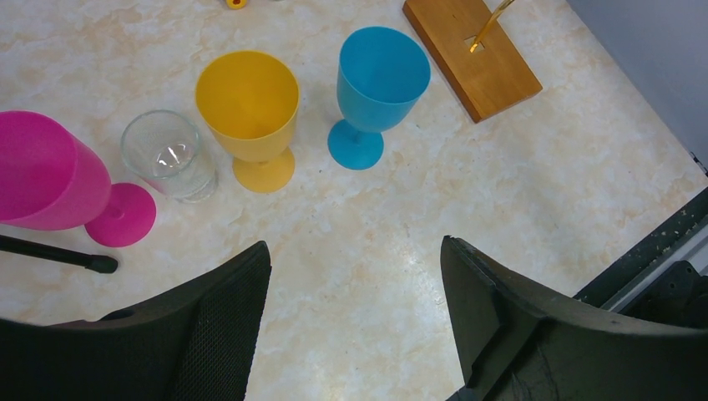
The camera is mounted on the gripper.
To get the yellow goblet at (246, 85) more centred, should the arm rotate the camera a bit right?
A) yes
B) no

B

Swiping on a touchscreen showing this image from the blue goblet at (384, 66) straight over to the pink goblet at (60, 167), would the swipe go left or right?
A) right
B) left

B

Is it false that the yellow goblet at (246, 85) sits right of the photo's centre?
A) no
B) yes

B

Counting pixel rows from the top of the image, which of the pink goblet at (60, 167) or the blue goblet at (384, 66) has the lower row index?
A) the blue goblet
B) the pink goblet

A

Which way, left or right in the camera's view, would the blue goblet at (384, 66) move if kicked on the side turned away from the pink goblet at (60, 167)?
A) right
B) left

B

